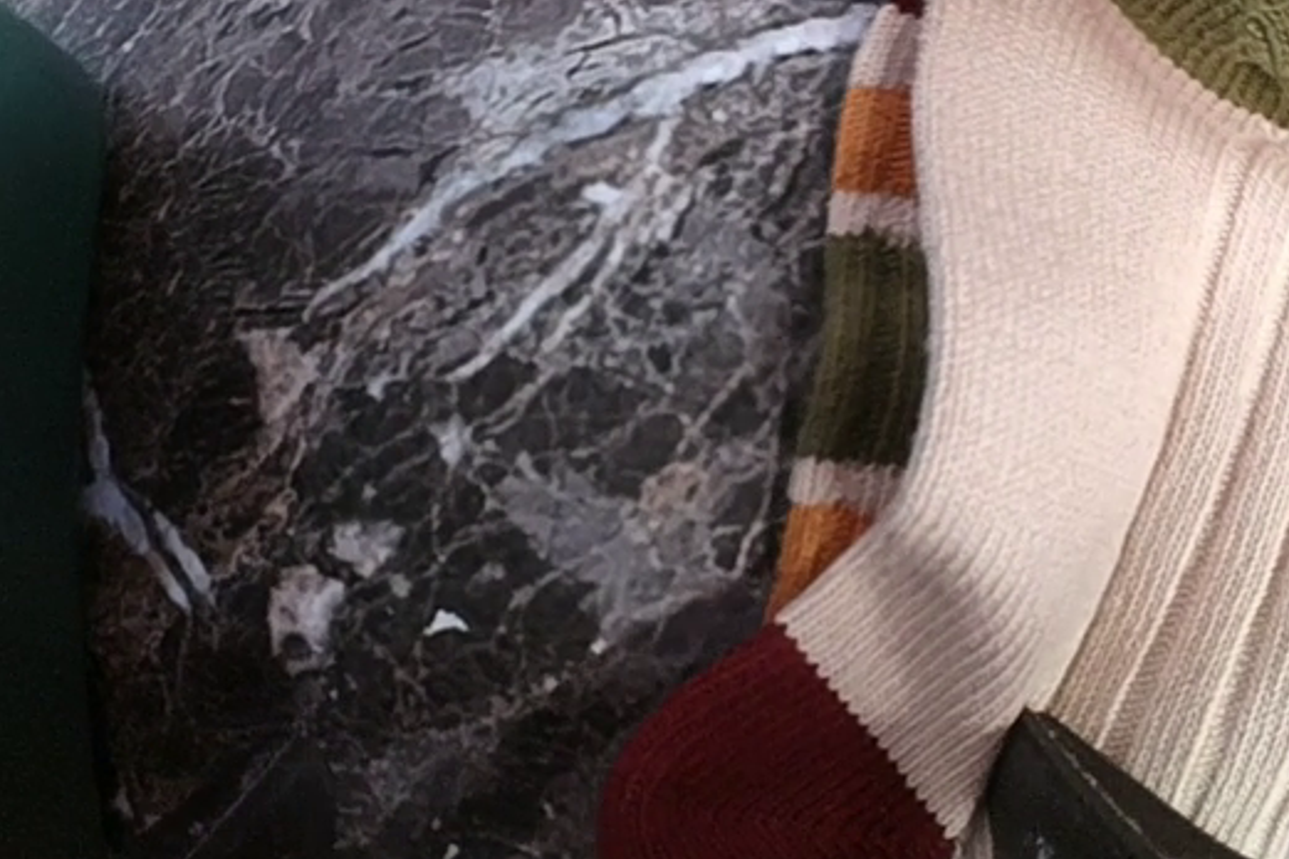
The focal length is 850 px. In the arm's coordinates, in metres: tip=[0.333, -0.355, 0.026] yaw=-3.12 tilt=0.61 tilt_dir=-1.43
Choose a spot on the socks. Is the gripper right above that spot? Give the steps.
Socks: at (1109, 328)
Spot straight below the gripper: (661, 779)
Offset right in the picture ≈ 0.054 m
Offset up in the picture ≈ 0.052 m
Picture right, in the arm's axes = (cos(yaw), sin(yaw)) = (cos(-3.12), sin(-3.12)) = (-1.000, -0.022)
Picture up, in the arm's axes = (-sin(yaw), cos(yaw)) = (0.022, -1.000)
Move = offset right × picture right + offset up × picture up = 0.054 × (-1.000, -0.022) + 0.052 × (0.022, -1.000) = (-0.053, -0.053) m
New position = tip + move = (0.333, -0.355) + (-0.053, -0.053) = (0.280, -0.408) m
Length of the move = √((-0.053)² + (-0.053)²) = 0.075 m
Lined up (within 0.02 m)? 0.075 ≥ 0.02, so no
